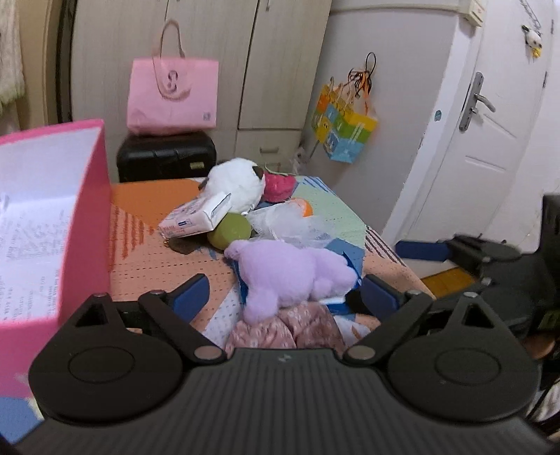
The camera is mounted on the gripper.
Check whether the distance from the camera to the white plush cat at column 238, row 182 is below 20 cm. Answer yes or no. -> no
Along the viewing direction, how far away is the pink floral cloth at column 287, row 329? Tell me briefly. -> I'd say 18.6 cm.
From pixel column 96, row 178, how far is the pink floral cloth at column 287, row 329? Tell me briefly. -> 22.4 cm
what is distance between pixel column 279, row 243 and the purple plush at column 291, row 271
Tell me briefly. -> Straight line: 3.4 cm.
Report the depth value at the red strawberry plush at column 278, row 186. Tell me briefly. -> Its depth is about 37.2 cm.
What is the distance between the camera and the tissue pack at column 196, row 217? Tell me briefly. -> Roughly 24.0 cm.
